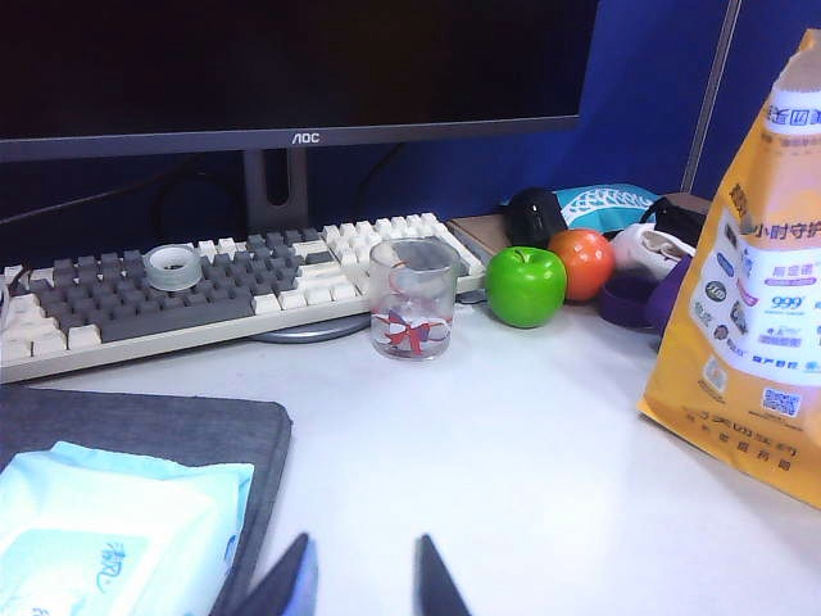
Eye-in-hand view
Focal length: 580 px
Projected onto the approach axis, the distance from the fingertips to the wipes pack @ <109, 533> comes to 11 centimetres.
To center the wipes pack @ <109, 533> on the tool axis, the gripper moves 13 centimetres left and 13 centimetres down.
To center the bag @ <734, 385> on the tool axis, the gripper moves 21 centimetres right and 15 centimetres down.
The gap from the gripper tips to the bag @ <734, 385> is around 35 centimetres.
